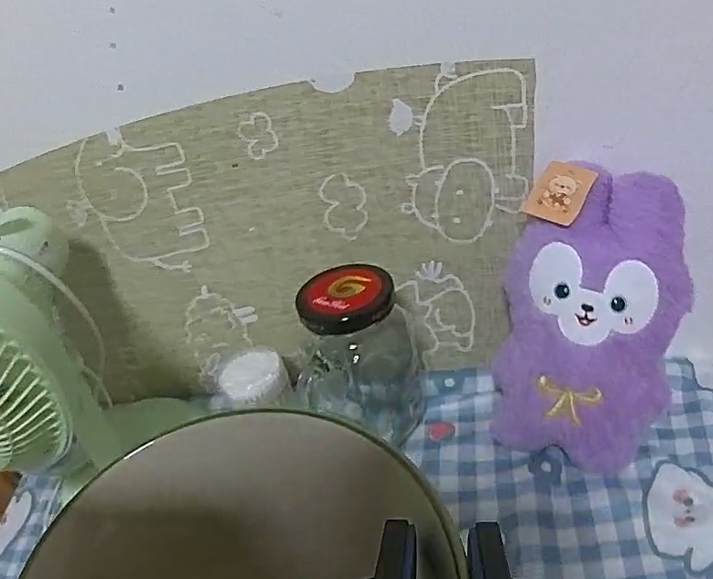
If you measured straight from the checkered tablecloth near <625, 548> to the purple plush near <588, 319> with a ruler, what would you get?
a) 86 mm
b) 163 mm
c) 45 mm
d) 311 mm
b)

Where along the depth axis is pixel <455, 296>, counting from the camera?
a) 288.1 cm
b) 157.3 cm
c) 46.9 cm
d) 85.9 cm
c)

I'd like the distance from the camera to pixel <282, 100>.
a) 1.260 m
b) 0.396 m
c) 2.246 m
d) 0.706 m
b)

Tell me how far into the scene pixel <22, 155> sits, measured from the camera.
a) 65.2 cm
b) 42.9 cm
b)

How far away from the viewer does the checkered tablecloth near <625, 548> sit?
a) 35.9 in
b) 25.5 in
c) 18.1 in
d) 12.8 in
d)

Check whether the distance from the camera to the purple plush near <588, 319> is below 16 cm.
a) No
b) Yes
a)

